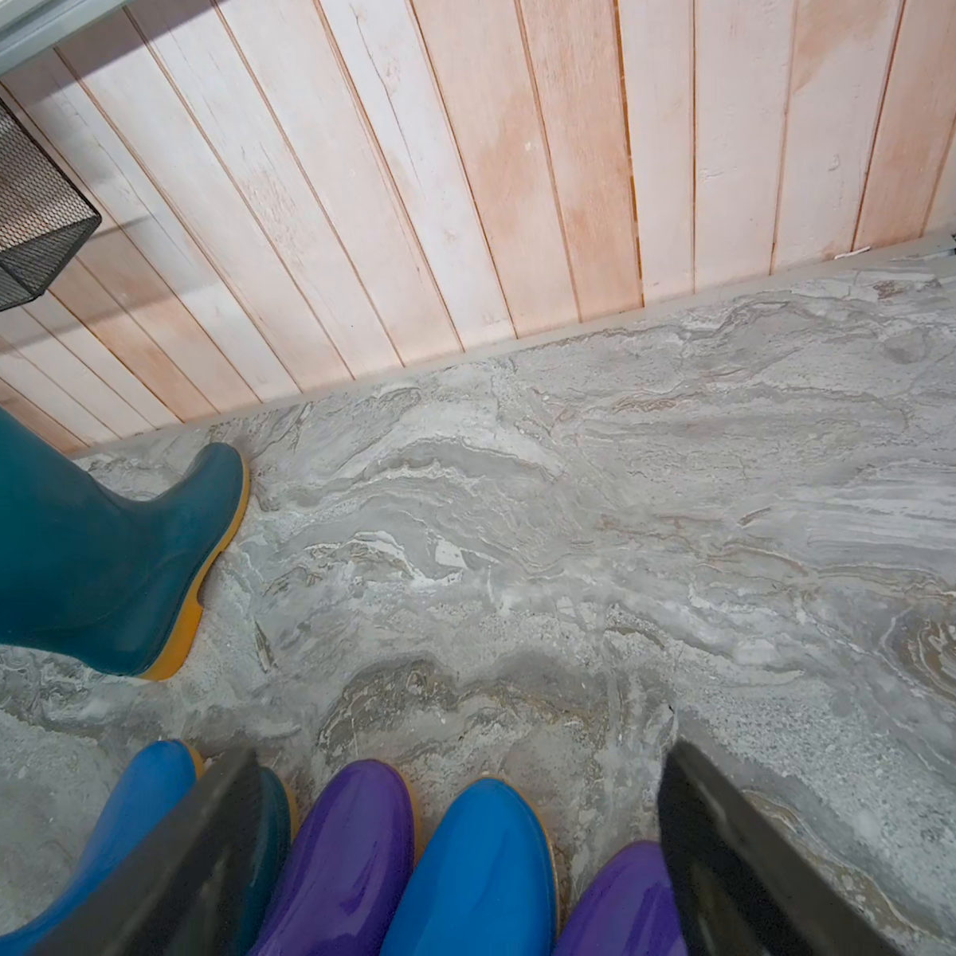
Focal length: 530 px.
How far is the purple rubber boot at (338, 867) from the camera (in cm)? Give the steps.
Physical size ≈ 7.3 cm
Edge pixels: (291, 849), (402, 893)
Size in the image = sqrt((402 - 291)^2 + (893 - 849)^2) = 119 px
Distance from the camera = focal length * physical size / size in the image = 530 * 7.3 / 119 = 32.5 cm
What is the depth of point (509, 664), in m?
0.39
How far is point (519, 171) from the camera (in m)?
0.47
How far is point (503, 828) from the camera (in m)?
0.30
